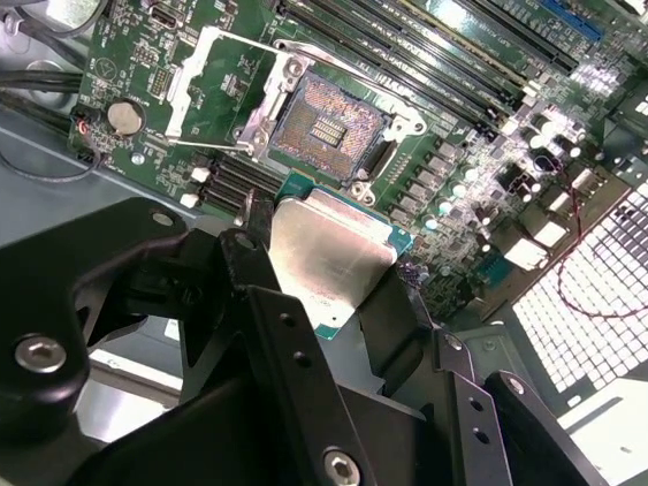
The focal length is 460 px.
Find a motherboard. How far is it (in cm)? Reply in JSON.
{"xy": [450, 115], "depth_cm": 27.1}
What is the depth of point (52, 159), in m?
0.280
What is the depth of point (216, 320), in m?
0.104
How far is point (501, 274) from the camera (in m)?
0.326
